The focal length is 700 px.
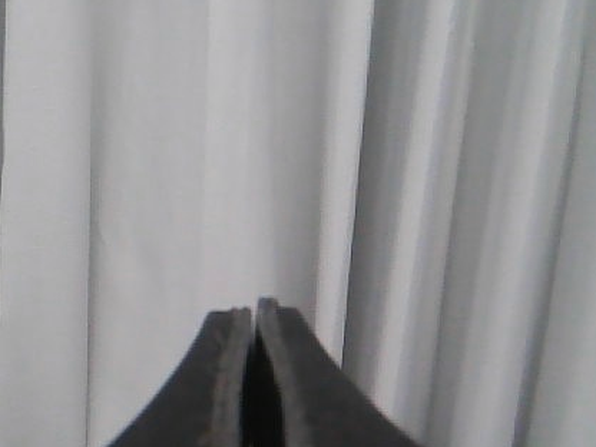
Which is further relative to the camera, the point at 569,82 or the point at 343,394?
the point at 569,82

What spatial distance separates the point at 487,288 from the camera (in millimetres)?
700

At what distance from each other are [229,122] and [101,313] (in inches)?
8.67

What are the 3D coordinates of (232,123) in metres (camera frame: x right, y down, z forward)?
(-0.059, -0.090, 0.627)

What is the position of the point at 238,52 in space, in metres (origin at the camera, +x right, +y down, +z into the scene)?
(-0.053, -0.152, 0.617)

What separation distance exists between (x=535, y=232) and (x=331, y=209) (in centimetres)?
19.4

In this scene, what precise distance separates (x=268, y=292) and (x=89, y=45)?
278mm

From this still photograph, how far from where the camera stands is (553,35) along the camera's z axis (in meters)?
0.65

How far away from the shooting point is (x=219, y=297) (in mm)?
655

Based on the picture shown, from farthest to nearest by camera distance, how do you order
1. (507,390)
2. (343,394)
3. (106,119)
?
(507,390), (106,119), (343,394)

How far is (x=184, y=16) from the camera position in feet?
2.07

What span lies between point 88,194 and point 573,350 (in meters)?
0.50

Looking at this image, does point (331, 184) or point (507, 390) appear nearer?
point (331, 184)

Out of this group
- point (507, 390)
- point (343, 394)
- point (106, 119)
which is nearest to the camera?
point (343, 394)

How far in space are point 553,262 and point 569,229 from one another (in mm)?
36

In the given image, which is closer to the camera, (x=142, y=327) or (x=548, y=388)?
(x=142, y=327)

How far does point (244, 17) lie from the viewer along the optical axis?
612mm

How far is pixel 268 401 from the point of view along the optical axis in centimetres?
9.9

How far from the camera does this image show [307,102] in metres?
0.65

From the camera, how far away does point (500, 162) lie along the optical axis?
0.69 metres

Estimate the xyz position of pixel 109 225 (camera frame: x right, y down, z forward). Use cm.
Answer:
(-17.8, 0.2, 65.4)

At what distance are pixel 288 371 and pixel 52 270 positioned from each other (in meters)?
0.57

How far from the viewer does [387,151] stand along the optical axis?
68.8cm
